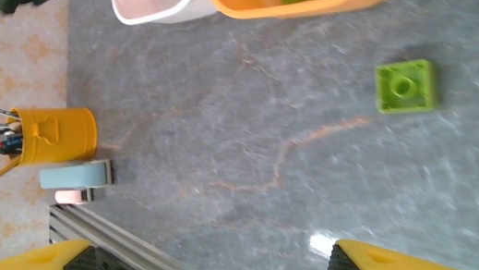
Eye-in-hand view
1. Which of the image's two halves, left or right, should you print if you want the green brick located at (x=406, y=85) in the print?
Right.
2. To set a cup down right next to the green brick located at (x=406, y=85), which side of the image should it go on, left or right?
Right.
